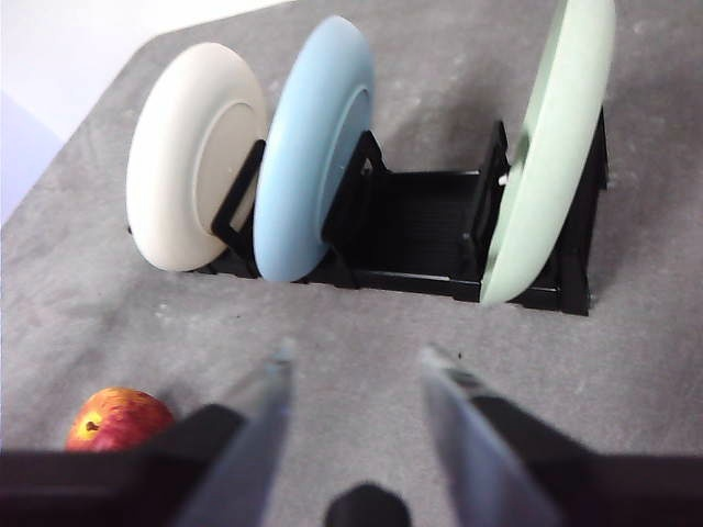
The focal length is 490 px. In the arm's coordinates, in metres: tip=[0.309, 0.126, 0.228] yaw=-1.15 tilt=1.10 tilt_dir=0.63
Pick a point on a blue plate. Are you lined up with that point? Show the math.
Blue plate: pixel (323, 114)
Spot straight below the gripper: (496, 523)
Error right in the image: about -0.039 m
Error up in the image: about 0.189 m
Image right, in the arm's axes = (cos(yaw), sin(yaw)) = (cos(-1.15), sin(-1.15)) = (0.408, -0.913)
Image up, in the arm's axes = (-sin(yaw), cos(yaw)) = (0.913, 0.408)
Move = error right * image right + error up * image up = -0.039 * (0.408, -0.913) + 0.189 * (0.913, 0.408) = (0.157, 0.113) m
New position = tip + move = (0.309, 0.126) + (0.157, 0.113) = (0.466, 0.239) m
Distance to move = sqrt(0.157^2 + 0.113^2) = 0.193 m
Lined up (within 0.02 m)? 0.193 >= 0.02, so no
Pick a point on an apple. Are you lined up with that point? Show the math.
Apple: pixel (118, 417)
Spot straight below the gripper: (496, 523)
Error right in the image: about -0.262 m
Error up in the image: about 0.081 m
Image right, in the arm's axes = (cos(yaw), sin(yaw)) = (cos(-1.15), sin(-1.15)) = (0.408, -0.913)
Image up, in the arm's axes = (-sin(yaw), cos(yaw)) = (0.913, 0.408)
Move = error right * image right + error up * image up = -0.262 * (0.408, -0.913) + 0.081 * (0.913, 0.408) = (-0.033, 0.272) m
New position = tip + move = (0.309, 0.126) + (-0.033, 0.272) = (0.276, 0.398) m
Distance to move = sqrt((-0.033)^2 + 0.272^2) = 0.274 m
Lined up (within 0.02 m)? 0.274 >= 0.02, so no
